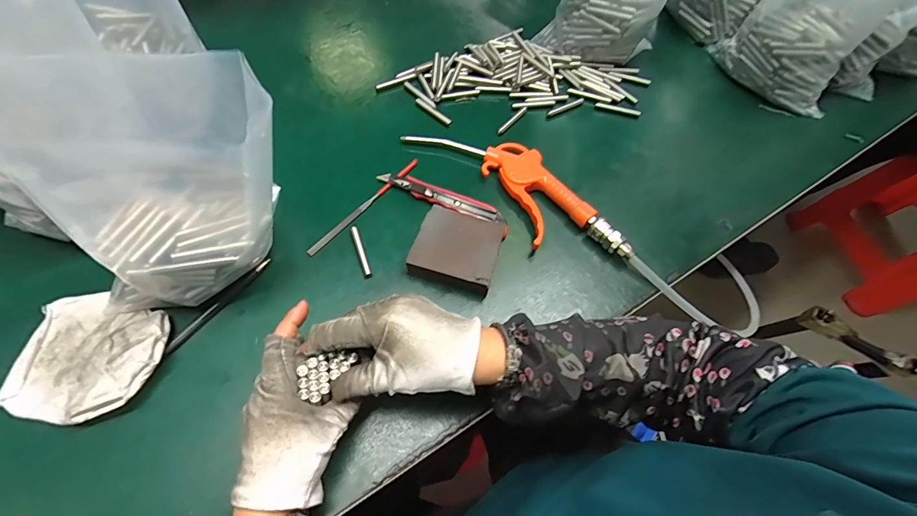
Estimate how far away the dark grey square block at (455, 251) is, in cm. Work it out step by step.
Opposite edges: (413, 241), (495, 267)
Real size across the line of sight ≈ 8.4 cm
Apparent size = √((495 − 413)² + (267 − 241)²) = 86 px
Focal length ≈ 410 px
Distance = focal length × real size ÷ apparent size = 410 × 8.4 ÷ 86 = 40.0 cm
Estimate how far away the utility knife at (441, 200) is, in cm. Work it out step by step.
Opposite edges: (379, 175), (504, 221)
Real size across the line of sight ≈ 14.1 cm
Apparent size = √((504 − 379)² + (221 − 175)²) = 133 px
Distance = focal length × real size ÷ apparent size = 410 × 14.1 ÷ 133 = 43.5 cm
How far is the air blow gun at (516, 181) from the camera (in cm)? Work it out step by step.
Opposite edges: (400, 137), (633, 255)
Real size across the line of sight ≈ 28.4 cm
Apparent size = √((633 − 400)² + (255 − 137)²) = 261 px
Distance = focal length × real size ÷ apparent size = 410 × 28.4 ÷ 261 = 44.6 cm
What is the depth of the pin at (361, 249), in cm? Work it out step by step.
Opposite edges: (352, 226), (369, 278)
Real size across the line of sight ≈ 5.4 cm
Apparent size = √((369 − 352)² + (278 − 226)²) = 55 px
Distance = focal length × real size ÷ apparent size = 410 × 5.4 ÷ 55 = 40.3 cm
